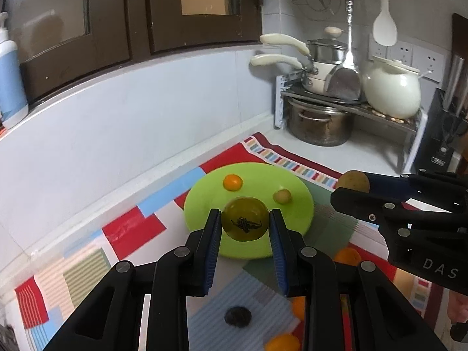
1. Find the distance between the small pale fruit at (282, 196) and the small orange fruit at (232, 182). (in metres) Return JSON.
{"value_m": 0.095}
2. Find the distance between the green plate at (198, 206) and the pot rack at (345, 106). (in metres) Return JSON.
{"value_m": 0.390}
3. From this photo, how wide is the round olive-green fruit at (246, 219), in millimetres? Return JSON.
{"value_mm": 28}
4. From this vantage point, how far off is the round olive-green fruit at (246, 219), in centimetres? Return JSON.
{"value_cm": 10.9}
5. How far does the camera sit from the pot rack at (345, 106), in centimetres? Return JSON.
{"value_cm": 41.8}
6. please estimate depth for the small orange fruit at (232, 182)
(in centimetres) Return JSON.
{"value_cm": 36.6}
